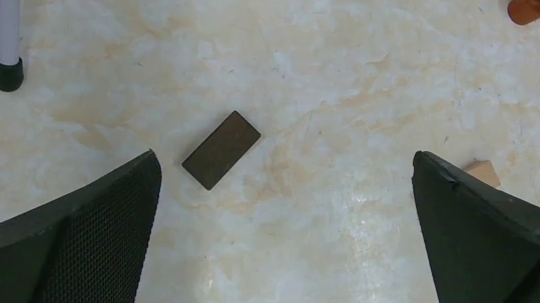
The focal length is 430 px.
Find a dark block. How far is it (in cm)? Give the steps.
Pixel: (233, 137)
Edge pixels: (194, 178), (247, 122)
Span in pixels = sqrt((247 - 194)^2 + (178 - 122)^2) = 77 px
Physical span ≈ 5.9 cm
Depth = focal length * physical span / span in pixels = 430 * 5.9 / 77 = 32.9 cm
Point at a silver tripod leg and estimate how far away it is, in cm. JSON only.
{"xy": [6, 76], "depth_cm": 30.6}
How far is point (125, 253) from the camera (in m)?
0.115
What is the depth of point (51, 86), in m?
0.331
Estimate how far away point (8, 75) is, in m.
0.306
